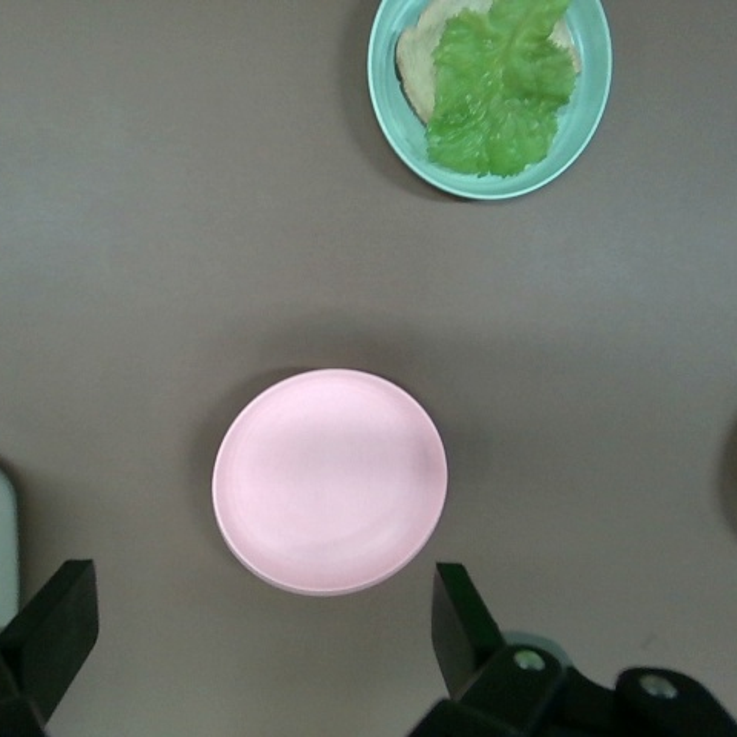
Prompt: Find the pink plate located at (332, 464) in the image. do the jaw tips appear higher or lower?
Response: Lower.

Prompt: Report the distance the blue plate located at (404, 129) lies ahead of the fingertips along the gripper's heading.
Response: 32.4 cm.

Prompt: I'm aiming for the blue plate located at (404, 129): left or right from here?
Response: Right.

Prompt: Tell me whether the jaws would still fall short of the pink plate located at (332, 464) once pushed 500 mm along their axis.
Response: No.

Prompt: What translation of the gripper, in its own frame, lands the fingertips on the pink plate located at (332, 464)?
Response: Right by 3.7 cm, down by 4.6 cm and forward by 35.0 cm.

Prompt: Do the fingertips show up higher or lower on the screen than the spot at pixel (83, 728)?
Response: Higher.

